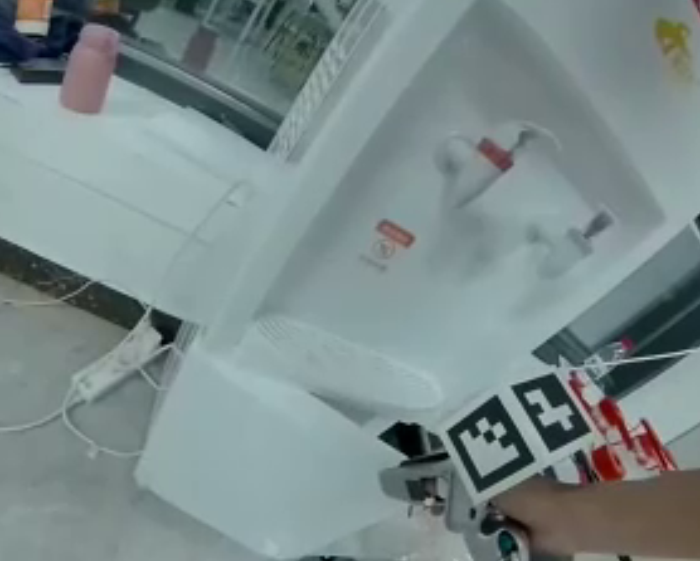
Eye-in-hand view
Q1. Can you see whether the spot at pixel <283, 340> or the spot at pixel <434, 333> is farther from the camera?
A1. The spot at pixel <434, 333>

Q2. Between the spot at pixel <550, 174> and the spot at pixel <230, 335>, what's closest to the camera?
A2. The spot at pixel <550, 174>

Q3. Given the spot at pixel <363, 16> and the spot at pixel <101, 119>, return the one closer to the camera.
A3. The spot at pixel <363, 16>

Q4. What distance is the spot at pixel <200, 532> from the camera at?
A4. 51.7 centimeters

